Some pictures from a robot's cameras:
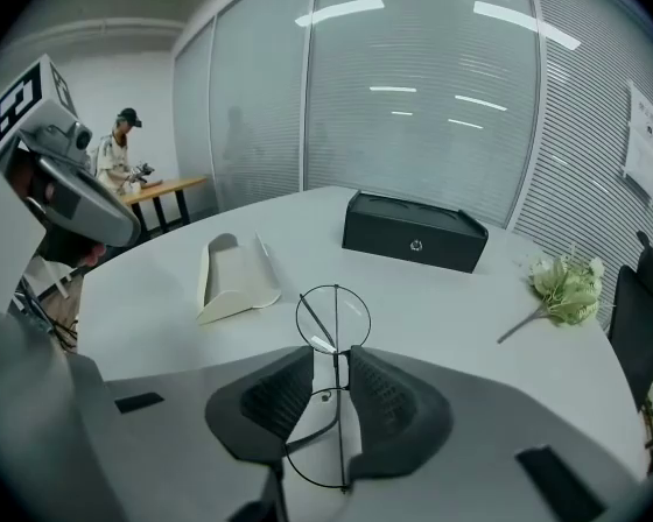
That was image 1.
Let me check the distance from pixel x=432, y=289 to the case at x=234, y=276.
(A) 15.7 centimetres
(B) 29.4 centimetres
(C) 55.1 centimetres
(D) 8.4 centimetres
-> B
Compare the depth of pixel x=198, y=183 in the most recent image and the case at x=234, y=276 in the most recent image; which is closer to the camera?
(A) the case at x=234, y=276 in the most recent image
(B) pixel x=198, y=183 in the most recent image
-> A
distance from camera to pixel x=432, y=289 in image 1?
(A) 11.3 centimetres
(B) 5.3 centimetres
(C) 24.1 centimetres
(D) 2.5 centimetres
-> C
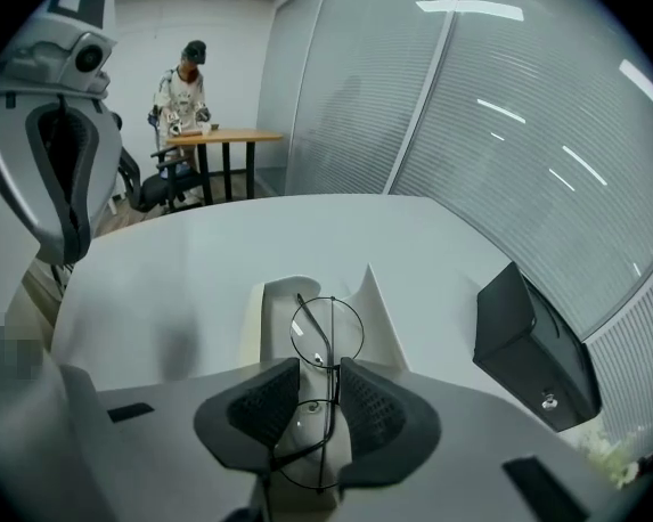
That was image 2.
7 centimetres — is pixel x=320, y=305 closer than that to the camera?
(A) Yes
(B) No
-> B
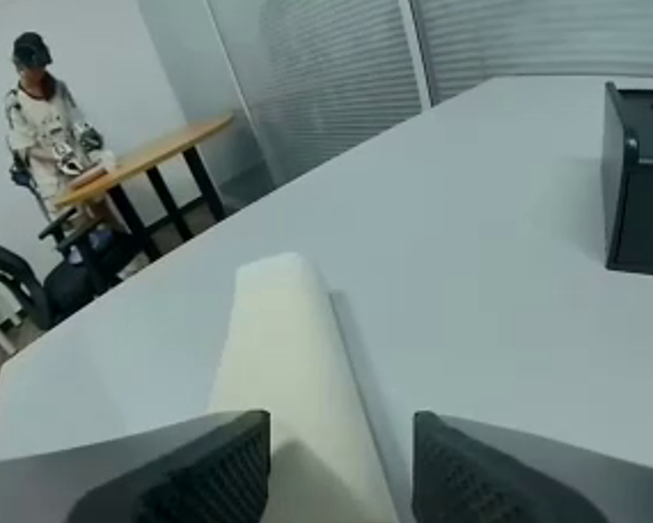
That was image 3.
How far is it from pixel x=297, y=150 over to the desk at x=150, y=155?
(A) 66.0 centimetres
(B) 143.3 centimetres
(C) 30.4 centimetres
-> A
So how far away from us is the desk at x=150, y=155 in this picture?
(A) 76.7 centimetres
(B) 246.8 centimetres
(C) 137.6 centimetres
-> C
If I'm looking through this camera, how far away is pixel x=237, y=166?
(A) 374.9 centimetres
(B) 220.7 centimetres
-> B
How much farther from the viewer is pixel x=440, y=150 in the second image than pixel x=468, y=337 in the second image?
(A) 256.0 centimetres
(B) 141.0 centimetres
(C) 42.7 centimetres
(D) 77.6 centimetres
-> C
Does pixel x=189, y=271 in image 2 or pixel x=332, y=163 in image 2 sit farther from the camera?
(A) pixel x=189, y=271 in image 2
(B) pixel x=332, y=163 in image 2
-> B
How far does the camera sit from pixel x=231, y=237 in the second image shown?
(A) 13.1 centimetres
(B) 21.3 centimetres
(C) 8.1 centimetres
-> B
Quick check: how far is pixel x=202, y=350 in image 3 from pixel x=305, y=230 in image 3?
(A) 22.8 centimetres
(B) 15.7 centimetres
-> B
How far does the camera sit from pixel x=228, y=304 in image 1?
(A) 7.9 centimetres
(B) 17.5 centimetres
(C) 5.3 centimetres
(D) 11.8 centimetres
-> B
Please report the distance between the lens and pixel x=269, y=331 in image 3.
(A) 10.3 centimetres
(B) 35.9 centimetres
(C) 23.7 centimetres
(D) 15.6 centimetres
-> D
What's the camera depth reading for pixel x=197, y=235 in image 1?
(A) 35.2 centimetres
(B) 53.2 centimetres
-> A
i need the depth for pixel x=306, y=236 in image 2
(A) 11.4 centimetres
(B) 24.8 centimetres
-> B
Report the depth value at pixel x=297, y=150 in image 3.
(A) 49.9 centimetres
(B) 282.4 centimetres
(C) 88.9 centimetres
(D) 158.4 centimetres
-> D
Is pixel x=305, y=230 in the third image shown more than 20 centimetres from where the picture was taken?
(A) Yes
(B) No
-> A
